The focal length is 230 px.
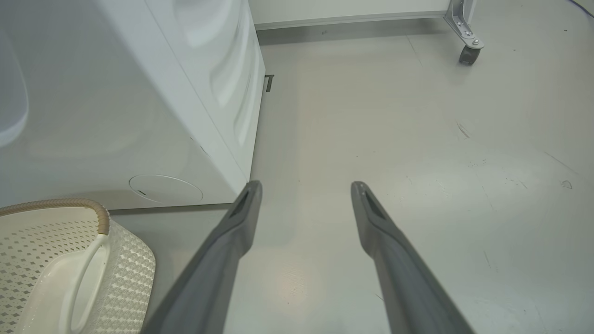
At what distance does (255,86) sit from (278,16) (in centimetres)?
30.3

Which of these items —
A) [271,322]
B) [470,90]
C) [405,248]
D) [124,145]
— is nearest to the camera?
[405,248]

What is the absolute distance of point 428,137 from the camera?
46.9cm

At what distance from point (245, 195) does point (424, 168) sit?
42.5 cm

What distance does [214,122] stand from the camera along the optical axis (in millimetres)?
309

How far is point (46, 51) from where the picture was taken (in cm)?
16.8

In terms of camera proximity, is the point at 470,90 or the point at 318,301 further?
the point at 470,90

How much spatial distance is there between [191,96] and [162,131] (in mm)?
50

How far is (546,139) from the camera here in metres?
0.43

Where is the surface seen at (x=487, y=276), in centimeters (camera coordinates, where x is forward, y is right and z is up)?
(30.9, 27.0, -15.8)

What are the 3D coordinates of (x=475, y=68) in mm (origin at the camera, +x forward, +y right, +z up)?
(585, 475, 254)

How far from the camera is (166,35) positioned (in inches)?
8.52

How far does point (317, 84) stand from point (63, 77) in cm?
51.9

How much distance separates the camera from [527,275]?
0.30m

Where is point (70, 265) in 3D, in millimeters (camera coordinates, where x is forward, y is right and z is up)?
(387, -399, -180)

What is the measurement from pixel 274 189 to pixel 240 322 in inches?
8.50

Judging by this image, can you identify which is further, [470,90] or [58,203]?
[470,90]

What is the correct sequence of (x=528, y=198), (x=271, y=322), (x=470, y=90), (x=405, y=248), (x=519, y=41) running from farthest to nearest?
(x=519, y=41)
(x=470, y=90)
(x=528, y=198)
(x=271, y=322)
(x=405, y=248)

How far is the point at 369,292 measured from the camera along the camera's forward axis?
0.32 metres

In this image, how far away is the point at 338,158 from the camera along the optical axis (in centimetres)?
46.3

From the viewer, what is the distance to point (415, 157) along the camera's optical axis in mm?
444

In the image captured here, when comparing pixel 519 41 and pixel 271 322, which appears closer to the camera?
pixel 271 322

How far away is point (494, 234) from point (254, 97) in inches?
19.74
